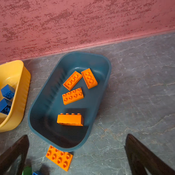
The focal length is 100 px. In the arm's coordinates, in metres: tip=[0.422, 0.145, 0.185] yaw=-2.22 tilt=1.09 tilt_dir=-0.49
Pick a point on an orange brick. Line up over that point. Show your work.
Orange brick: pixel (59, 157)
Spot straight below the gripper: (95, 149)
Gap right in the picture: about -0.087 m
Gap up in the picture: about -0.013 m
Picture right, in the arm's axes = (cos(yaw), sin(yaw)) = (cos(-2.22), sin(-2.22)) = (-0.605, -0.797)
Picture up, in the arm's axes = (-sin(yaw), cos(yaw)) = (0.797, -0.605)
Move = gap right * picture right + gap up * picture up = -0.087 * (-0.605, -0.797) + (-0.013) * (0.797, -0.605) = (0.042, 0.077) m
Goal = tip + move = (0.422, 0.145) + (0.042, 0.077) = (0.464, 0.222) m
Distance to move = sqrt(0.042^2 + 0.077^2) = 0.088 m
Lined up to begin with (within 0.02 m)? 0.088 >= 0.02, so no
